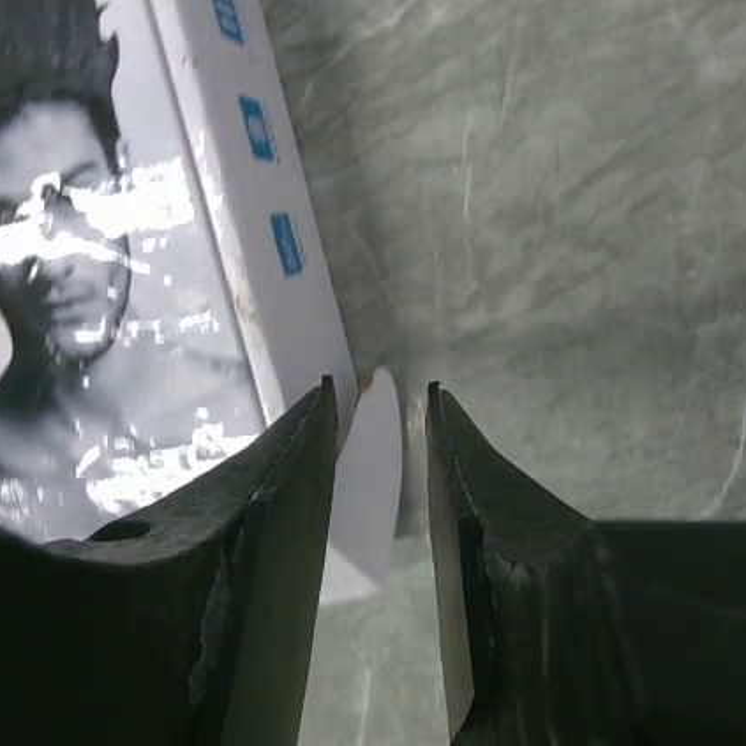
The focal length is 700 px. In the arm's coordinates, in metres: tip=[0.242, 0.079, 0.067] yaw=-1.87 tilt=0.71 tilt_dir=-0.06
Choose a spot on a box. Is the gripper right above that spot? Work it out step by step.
Box: at (39, 41)
Where the gripper would land: (428, 344)
Error right in the image ≈ -0.075 m
Error up in the image ≈ 0.078 m
Image right, in the arm's axes = (cos(yaw), sin(yaw)) = (cos(-1.87), sin(-1.87)) = (-0.295, -0.956)
Image up, in the arm's axes = (-sin(yaw), cos(yaw)) = (0.956, -0.295)
Move = error right · image right + error up · image up = -0.075 · (-0.295, -0.956) + 0.078 · (0.956, -0.295) = (0.097, 0.049) m
Target = tip + move = (0.242, 0.079) + (0.097, 0.049) = (0.339, 0.128) m
Length of the move = √(0.097² + 0.049²) = 0.109 m
Lined up (within 0.02 m)? 0.109 ≥ 0.02, so no
